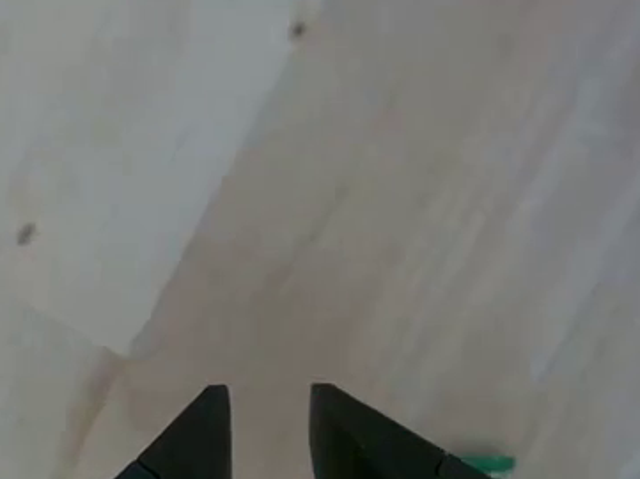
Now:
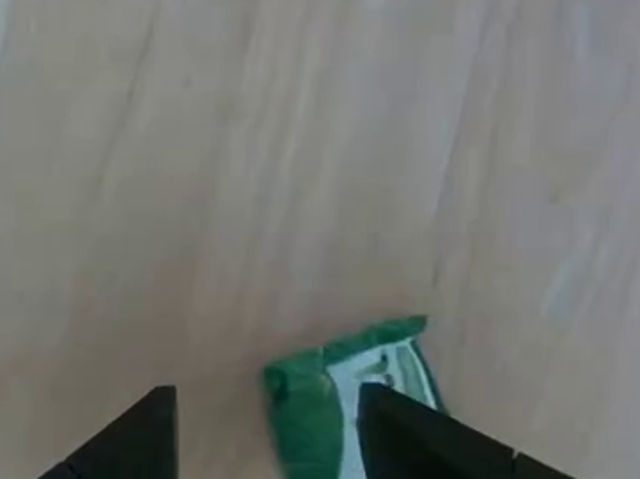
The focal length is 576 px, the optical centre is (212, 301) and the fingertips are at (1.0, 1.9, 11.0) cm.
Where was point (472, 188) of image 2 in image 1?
[578, 364]
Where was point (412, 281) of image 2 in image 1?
[510, 423]
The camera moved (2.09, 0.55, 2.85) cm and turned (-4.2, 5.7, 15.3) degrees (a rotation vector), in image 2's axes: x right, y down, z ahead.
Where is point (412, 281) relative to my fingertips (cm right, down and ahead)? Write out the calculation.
Match in image 1: (510, 423)
Lens distortion: small
Without the rotation = (510, 423) rotated by (4.2, -5.7, -15.3) degrees = (454, 305)
Shift in x = 454 - 412 = 42 px
Pixels from centre = 454 - 212 = 242 px
Depth = (focal length * move right - pixels from centre * move ahead) / shift = (576 * 2.09 - 242 * 2.85) / 42 = (1203.84 - 689.7) / 42 = 514.14 / 42 = 12.2 cm
Right of the camera = (x - centre x) * depth / focal length = (412 - 212) * 12.2 / 576 = 4.2 cm
Down from the camera = (y - centre y) * depth / focal length = (281 - 301) * 12.2 / 576 = -0.4 cm
Offset = (right, down, depth) - fingertips = (4.2, -0.4, 12.2) - (1.0, 1.9, 11.0) = (3.2, -2.3, 1.2) cm
Between the fingers? no
